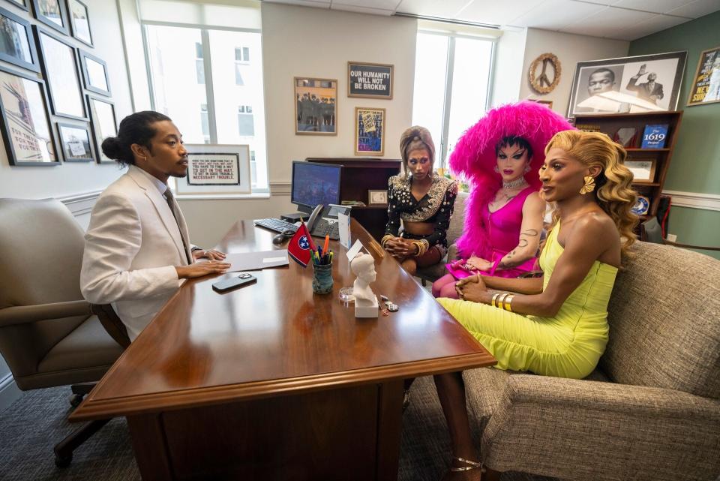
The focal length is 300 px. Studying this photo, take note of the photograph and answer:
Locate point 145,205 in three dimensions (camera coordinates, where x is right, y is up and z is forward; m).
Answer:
(-0.83, 0.13, 1.16)

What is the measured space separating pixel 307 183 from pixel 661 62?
157 inches

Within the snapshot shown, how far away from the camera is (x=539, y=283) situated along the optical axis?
1.33 metres

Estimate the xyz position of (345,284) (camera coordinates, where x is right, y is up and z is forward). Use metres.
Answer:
(-0.06, -0.17, 1.13)

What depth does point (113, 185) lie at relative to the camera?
113 cm

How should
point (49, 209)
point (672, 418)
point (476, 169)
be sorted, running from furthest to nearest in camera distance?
point (476, 169) > point (49, 209) > point (672, 418)

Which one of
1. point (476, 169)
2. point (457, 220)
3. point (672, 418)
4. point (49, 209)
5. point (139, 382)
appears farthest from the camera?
point (457, 220)

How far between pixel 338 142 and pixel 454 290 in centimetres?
234

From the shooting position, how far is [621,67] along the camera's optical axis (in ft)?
10.8

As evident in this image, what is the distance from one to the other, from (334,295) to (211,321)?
388mm

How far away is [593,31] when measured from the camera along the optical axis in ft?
11.2

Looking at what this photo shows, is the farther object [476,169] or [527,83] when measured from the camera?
[527,83]

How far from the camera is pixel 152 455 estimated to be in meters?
0.71

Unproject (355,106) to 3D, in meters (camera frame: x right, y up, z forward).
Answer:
(-0.05, 1.46, 3.27)

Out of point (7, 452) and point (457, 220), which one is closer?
point (7, 452)

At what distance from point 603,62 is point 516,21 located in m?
1.09

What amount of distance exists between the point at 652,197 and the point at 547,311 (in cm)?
346

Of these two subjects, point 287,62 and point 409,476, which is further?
point 287,62

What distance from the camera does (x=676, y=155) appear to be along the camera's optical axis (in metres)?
3.32

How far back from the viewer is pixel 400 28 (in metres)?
3.16

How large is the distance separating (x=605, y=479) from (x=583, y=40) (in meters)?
4.52

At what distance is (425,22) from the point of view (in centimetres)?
345

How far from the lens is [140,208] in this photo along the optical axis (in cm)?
113
